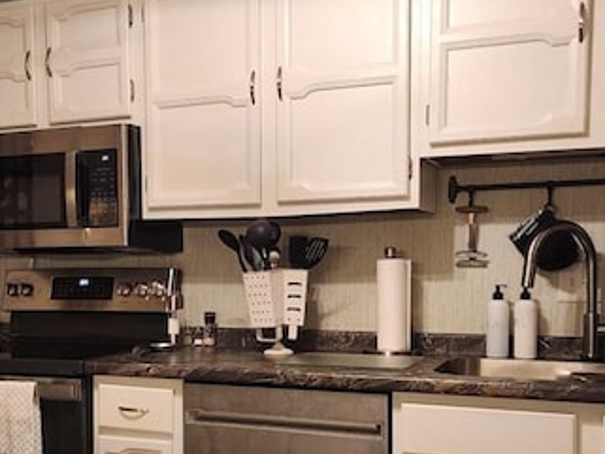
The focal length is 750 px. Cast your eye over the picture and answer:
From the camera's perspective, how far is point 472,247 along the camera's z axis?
98.4 inches

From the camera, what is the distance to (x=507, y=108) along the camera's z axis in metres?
2.20

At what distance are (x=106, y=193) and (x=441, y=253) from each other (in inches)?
44.9

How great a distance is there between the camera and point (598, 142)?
7.00 ft

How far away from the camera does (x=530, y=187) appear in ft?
8.06

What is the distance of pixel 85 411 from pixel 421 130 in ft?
4.29

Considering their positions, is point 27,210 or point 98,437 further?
point 27,210

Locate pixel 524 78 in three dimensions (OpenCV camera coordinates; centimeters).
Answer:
(61, -40, 219)

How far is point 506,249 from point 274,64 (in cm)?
94

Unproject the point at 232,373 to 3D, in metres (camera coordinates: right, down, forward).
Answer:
(-0.20, 0.41, 2.08)

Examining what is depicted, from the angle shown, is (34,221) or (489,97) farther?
(34,221)

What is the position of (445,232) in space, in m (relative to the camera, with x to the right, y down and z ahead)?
(0.47, 0.02, 2.54)

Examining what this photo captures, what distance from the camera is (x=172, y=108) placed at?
2.52 meters

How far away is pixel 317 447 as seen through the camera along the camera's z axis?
2008mm

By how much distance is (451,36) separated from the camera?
88.5 inches

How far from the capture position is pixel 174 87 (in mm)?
2520

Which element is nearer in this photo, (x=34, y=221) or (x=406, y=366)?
(x=406, y=366)

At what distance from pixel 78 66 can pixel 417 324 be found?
57.7 inches

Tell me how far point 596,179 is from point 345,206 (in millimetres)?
759

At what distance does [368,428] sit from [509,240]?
0.84m

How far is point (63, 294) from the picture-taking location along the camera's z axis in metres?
2.87
